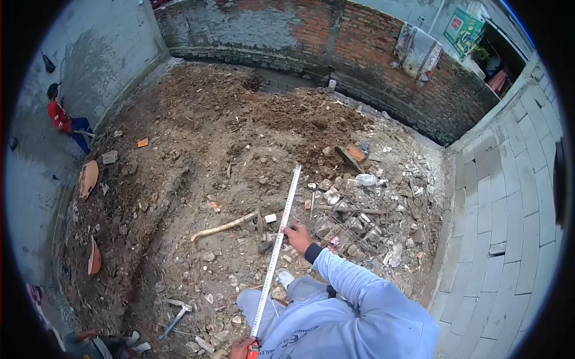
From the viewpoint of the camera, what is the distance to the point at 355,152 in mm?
1511

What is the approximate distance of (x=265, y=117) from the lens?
1.694 m

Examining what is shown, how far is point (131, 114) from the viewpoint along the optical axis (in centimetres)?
191.3

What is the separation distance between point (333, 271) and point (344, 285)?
0.165 ft

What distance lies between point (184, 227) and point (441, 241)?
8.726 ft

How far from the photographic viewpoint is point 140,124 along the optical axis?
1849mm

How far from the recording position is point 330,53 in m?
2.047

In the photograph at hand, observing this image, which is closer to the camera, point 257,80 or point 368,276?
point 368,276

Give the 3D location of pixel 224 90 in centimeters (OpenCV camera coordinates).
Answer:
(-77.0, -114.1, 197.4)

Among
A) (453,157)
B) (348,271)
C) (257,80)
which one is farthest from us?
(257,80)

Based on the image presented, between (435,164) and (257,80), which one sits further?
(257,80)

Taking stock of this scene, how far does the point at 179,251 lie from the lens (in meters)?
1.288

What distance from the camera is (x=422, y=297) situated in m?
1.240

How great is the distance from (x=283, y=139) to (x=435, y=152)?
2211mm

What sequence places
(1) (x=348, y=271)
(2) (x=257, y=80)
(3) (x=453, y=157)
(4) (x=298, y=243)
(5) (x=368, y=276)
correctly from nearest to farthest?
(5) (x=368, y=276) < (1) (x=348, y=271) < (4) (x=298, y=243) < (3) (x=453, y=157) < (2) (x=257, y=80)

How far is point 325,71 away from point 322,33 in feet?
2.022

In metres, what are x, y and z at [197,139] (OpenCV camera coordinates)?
(-0.990, -0.479, 1.830)

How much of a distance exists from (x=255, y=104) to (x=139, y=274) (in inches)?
89.64

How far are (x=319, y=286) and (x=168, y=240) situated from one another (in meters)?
1.514

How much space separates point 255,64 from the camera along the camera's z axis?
256.9 cm

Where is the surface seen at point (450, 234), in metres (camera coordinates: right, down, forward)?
(1.804, 0.565, 1.351)

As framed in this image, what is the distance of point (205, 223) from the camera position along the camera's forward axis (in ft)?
4.647

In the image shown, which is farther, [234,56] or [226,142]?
[234,56]
